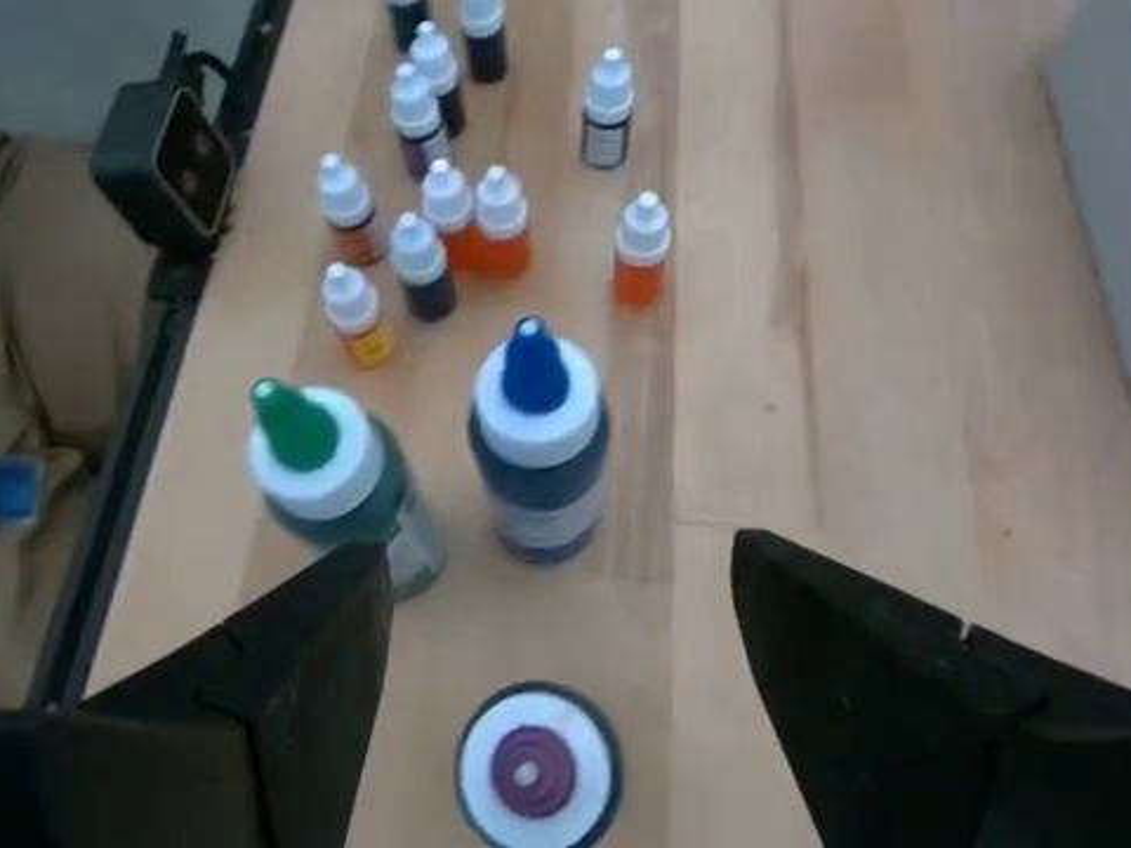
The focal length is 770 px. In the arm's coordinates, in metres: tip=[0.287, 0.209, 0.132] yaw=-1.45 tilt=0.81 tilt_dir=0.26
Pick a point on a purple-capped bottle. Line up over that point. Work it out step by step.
Purple-capped bottle: at (538, 762)
Spot straight below the gripper: (591, 677)
Error right in the image ≈ -0.008 m
Error up in the image ≈ -0.026 m
Image right, in the arm's axes = (cos(yaw), sin(yaw)) = (cos(-1.45), sin(-1.45)) = (0.121, -0.993)
Image up, in the arm's axes = (-sin(yaw), cos(yaw)) = (0.993, 0.121)
Move = error right × image right + error up × image up = -0.008 × (0.121, -0.993) + (-0.026) × (0.993, 0.121) = (-0.027, 0.005) m
Goal = tip + move = (0.287, 0.209) + (-0.027, 0.005) = (0.260, 0.214) m
Length of the move = √((-0.027)² + 0.005²) = 0.027 m
Lined up before moving (within 0.02 m)? 0.027 ≥ 0.02, so no
